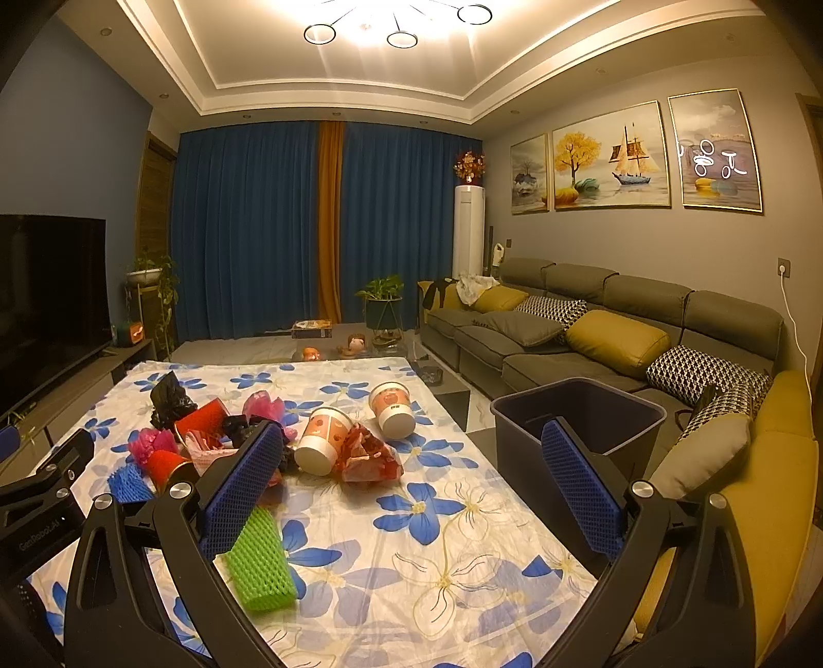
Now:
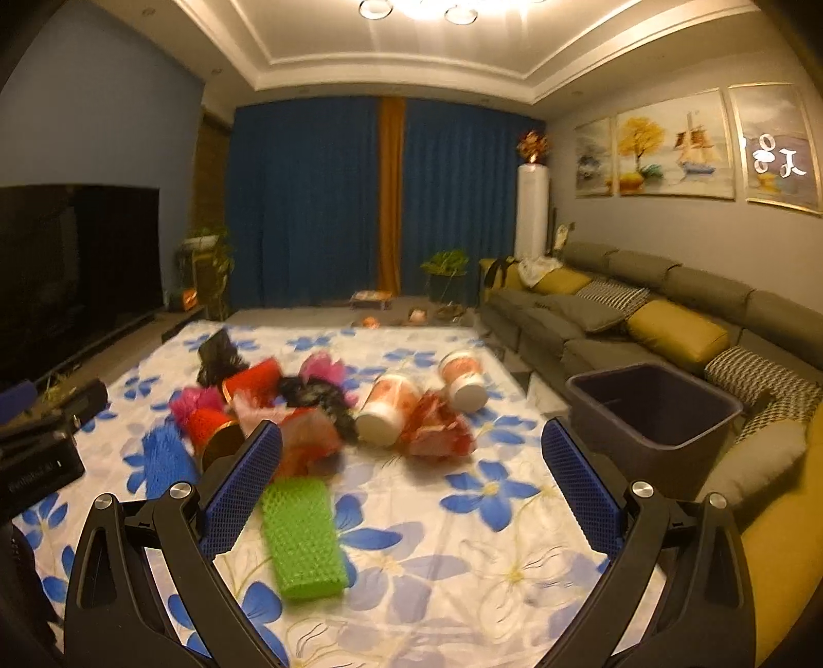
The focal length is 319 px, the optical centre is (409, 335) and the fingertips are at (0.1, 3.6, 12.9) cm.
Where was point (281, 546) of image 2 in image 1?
[238, 566]
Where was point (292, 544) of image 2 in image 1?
[247, 564]
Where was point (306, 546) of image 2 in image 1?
[259, 564]
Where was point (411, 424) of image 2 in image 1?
[342, 454]
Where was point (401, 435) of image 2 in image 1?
[335, 465]
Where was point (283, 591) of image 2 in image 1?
[245, 604]
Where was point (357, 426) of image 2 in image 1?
[296, 458]
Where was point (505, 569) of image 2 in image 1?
[435, 576]
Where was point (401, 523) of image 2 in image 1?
[340, 542]
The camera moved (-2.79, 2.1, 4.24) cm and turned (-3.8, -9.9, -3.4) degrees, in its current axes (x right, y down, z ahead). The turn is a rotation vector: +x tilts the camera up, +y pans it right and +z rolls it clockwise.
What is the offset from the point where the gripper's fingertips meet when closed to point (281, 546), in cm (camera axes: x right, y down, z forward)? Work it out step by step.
Same point in image 1: (238, 566)
Lens distortion: too large to triangulate
Depth by eye ~ 20.9 cm
Right of the camera ~ -10.8 cm
Down from the camera ~ 17.7 cm
From the fingertips = (right, down, depth) - fingertips = (-10.8, 17.7, 20.9) - (0.1, 3.6, 12.9) = (-10.9, 14.1, 8.0) cm
Between the fingers? no
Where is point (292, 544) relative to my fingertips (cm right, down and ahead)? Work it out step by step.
Same point in image 1: (247, 564)
Lens distortion: too large to triangulate
Depth by eye ~ 21.2 cm
Right of the camera ~ -9.8 cm
Down from the camera ~ 17.6 cm
From the fingertips = (right, down, depth) - fingertips = (-9.8, 17.6, 21.2) - (0.1, 3.6, 12.9) = (-9.9, 14.0, 8.3) cm
Between the fingers? no
